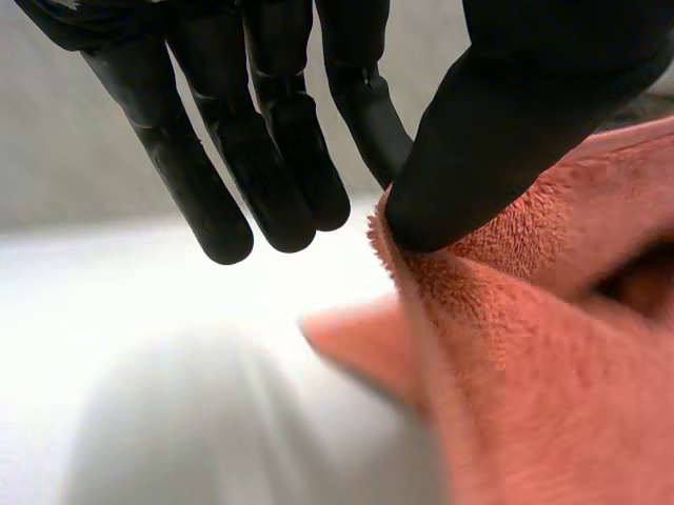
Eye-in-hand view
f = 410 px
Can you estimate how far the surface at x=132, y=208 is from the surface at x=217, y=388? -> It's about 43.8 cm.
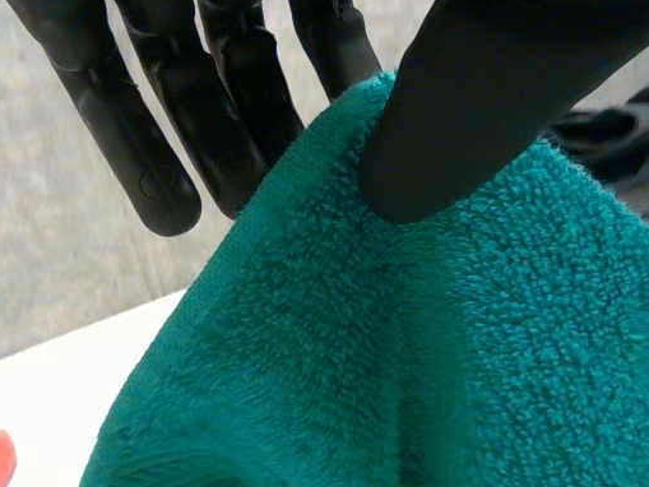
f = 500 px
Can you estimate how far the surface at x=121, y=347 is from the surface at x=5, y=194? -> It's about 20.9 cm.
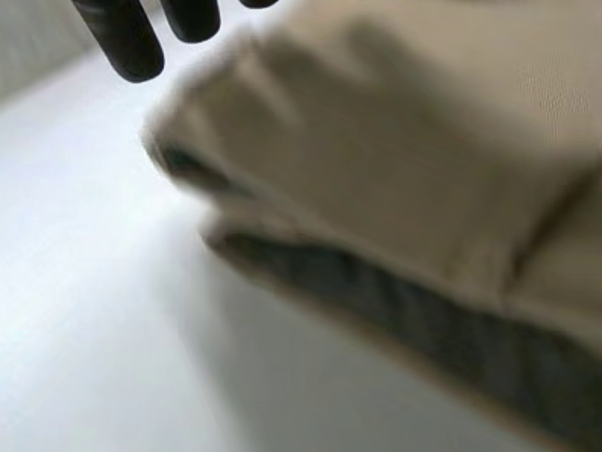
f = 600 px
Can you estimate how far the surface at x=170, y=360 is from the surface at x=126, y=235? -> It's about 8.7 cm.
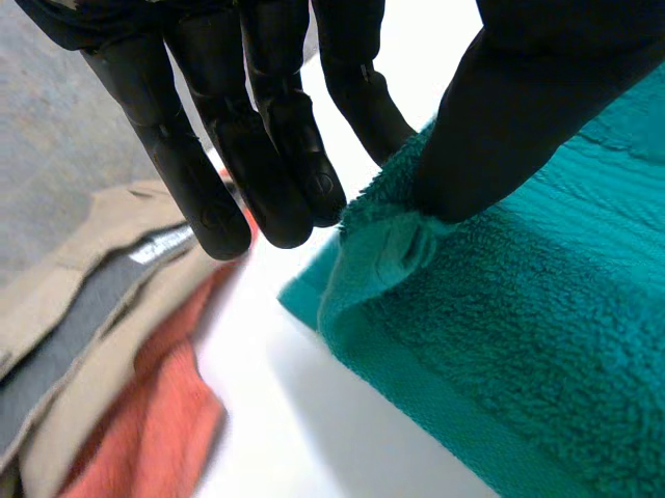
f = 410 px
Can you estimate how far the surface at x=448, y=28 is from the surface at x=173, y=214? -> It's about 32.4 cm.
